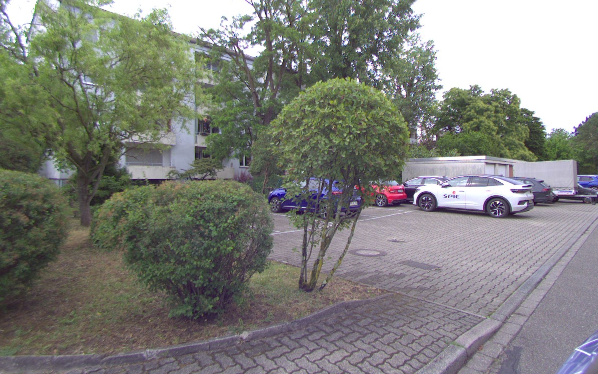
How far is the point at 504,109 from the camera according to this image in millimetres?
45294

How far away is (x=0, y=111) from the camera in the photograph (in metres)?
7.26

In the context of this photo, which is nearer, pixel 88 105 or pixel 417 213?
pixel 88 105

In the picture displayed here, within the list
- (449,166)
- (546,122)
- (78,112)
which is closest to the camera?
(78,112)

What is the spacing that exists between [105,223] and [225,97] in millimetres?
21064

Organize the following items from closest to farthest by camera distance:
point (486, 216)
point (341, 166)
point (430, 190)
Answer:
point (341, 166) < point (486, 216) < point (430, 190)

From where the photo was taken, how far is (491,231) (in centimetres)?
987

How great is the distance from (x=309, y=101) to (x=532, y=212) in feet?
48.1

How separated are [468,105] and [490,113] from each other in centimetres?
294

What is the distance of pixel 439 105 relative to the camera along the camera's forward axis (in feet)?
179

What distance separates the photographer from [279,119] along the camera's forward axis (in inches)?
178

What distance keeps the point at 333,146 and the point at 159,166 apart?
90.7 feet

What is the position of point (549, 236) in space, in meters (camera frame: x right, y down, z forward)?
(6.33, 1.20, 9.00)

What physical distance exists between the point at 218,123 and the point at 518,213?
56.3 ft

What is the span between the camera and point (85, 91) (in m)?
7.61

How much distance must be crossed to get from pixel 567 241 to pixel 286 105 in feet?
25.2

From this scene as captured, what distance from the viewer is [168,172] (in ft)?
90.2

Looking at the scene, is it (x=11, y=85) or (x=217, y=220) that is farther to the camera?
(x=217, y=220)

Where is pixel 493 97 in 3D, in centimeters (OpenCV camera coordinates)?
(2617, -1154, 4739)

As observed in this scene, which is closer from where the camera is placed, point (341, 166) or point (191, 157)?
point (341, 166)

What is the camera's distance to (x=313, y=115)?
3898 mm

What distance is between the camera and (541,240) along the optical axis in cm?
847

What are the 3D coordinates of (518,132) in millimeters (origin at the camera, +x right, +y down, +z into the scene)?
(29354, -6973, 47138)
